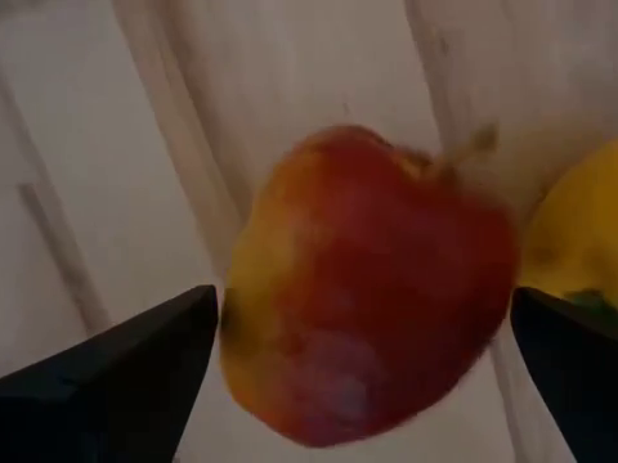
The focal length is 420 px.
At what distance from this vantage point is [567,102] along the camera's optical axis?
0.144m

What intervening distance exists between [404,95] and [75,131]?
4.53 inches

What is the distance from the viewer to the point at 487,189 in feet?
0.494

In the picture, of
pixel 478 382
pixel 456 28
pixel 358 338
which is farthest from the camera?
pixel 478 382

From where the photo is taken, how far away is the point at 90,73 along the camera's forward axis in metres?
0.145

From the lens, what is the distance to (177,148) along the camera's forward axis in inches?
5.89

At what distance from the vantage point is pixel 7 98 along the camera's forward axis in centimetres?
14.7

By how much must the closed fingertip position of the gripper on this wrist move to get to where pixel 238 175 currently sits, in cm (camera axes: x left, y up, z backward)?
(4.3, 4.0, -4.3)

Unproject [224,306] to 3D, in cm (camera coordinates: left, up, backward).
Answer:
(2.1, -1.9, -10.8)

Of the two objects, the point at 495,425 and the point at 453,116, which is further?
the point at 495,425

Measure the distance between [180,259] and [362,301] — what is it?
8.8 centimetres

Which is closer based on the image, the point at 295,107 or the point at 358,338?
the point at 358,338

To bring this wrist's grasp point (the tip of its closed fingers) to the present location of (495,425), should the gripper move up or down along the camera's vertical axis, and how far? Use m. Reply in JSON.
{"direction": "down", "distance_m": 0.061}

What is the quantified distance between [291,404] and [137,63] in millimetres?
121

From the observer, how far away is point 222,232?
0.508 feet

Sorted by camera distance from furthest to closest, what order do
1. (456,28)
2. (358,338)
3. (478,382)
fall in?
(478,382) → (456,28) → (358,338)

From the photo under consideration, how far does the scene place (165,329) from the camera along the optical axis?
0.267 ft

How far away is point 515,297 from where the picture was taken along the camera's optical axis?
10.8 cm

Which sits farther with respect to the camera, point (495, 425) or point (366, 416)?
point (495, 425)

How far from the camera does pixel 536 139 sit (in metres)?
0.147

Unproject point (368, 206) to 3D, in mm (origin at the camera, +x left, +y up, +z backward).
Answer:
(-13, 6, -92)

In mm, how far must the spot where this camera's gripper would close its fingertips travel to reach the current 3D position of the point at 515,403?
103

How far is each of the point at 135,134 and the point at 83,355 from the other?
9.8cm

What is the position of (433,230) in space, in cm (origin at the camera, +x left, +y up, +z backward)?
(-2.8, 0.0, -9.2)

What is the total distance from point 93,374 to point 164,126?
0.104 m

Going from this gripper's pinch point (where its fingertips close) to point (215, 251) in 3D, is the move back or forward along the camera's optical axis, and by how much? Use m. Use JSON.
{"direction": "forward", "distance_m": 0.048}

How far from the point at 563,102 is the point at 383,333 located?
11.5 centimetres
